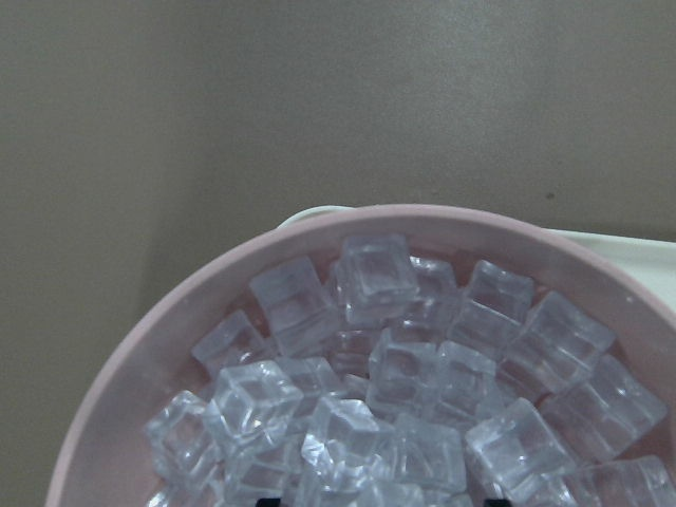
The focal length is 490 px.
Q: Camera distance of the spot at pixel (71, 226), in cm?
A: 40.1
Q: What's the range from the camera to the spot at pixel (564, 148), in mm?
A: 340
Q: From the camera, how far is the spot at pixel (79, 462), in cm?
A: 19.1
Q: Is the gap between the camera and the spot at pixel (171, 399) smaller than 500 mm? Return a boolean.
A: True
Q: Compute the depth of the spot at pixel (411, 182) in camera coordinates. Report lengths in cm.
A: 35.6
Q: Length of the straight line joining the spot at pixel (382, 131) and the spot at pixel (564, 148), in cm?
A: 12.8
